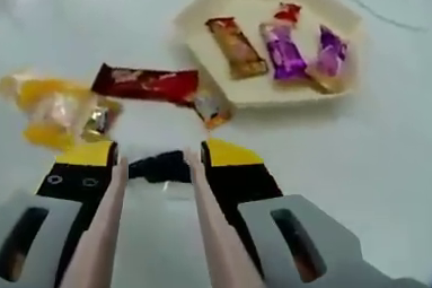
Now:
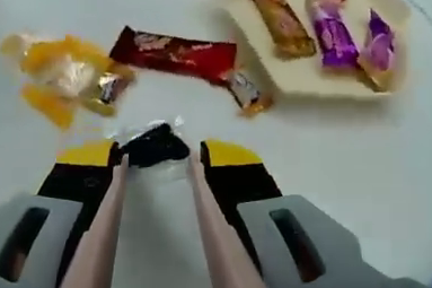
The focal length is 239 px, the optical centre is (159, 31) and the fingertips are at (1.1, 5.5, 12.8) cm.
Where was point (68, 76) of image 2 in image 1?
[58, 110]
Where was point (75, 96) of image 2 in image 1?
[66, 127]
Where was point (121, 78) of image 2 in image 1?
[109, 110]
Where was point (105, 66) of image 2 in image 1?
[90, 99]
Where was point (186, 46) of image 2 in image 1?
[155, 77]
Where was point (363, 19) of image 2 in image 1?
[315, 35]
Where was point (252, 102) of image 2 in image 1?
[212, 117]
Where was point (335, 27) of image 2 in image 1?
[284, 47]
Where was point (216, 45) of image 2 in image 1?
[179, 74]
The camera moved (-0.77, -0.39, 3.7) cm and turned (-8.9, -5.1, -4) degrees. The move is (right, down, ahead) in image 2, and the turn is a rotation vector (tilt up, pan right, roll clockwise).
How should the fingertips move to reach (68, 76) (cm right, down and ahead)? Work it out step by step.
In image 1: (58, 110)
Lens distortion: too large to triangulate
Estimated depth ≈ 17.7 cm
Right of the camera ≈ -7.2 cm
Down from the camera ≈ 3.5 cm
Offset = (right, down, depth) - fingertips = (-7.2, 3.5, 17.7) - (1.1, 5.5, 12.8) = (-8.3, -2.0, 4.9) cm
Between the fingers? no
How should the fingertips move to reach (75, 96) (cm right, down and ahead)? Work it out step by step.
In image 1: (66, 127)
Lens distortion: too large to triangulate
Estimated depth ≈ 17.0 cm
Right of the camera ≈ -6.5 cm
Down from the camera ≈ 5.0 cm
Offset = (right, down, depth) - fingertips = (-6.5, 5.0, 17.0) - (1.1, 5.5, 12.8) = (-7.6, -0.5, 4.2) cm
Between the fingers? no
